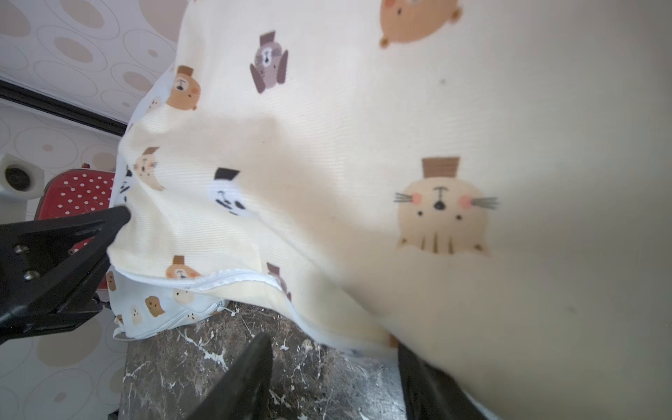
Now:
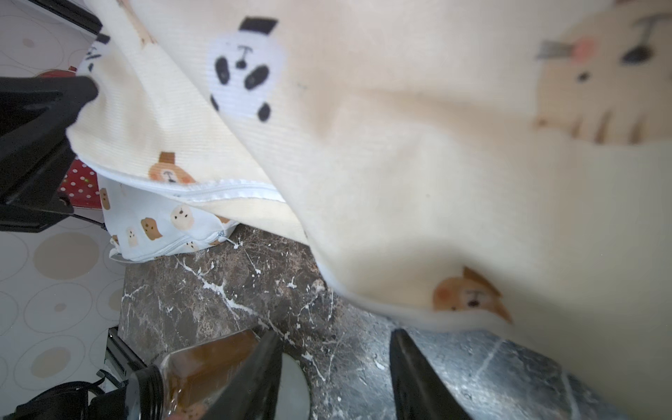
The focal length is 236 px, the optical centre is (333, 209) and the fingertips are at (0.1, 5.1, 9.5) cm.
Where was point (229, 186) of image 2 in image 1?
[227, 274]
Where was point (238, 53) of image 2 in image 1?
[218, 194]
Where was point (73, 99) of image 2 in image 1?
[113, 225]
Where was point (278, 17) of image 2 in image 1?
[239, 169]
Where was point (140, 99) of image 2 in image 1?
[159, 219]
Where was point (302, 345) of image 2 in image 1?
[297, 407]
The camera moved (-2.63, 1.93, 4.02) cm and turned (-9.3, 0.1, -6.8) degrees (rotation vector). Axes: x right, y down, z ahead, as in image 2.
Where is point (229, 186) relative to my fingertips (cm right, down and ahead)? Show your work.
Same point in image 1: (227, 274)
Lens distortion: small, but non-square pixels can throw off triangulation
Depth by eye ≈ 13.2 cm
Right of the camera = (x − centre x) × depth ÷ focal length = (229 − 333) × 13.2 ÷ 236 = -5.8 cm
Down from the camera = (y − centre y) × depth ÷ focal length = (186 − 209) × 13.2 ÷ 236 = -1.3 cm
Offset = (right, down, depth) − fingertips = (-5.8, -1.3, 13.2) − (0.1, 5.1, 9.5) = (-5.9, -6.4, 3.7) cm
Is that point where the fingertips would close? no
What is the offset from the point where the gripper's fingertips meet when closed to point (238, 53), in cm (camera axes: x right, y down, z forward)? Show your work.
Same point in image 1: (218, 194)
Lens distortion: small, but non-square pixels can throw off triangulation
Depth by eye ≈ 8.9 cm
Right of the camera ≈ -3.6 cm
Down from the camera ≈ -5.5 cm
Offset = (right, down, depth) − fingertips = (-3.6, -5.5, 8.9) − (0.1, 5.1, 9.5) = (-3.7, -10.6, -0.6) cm
Is that point where the fingertips would close? no
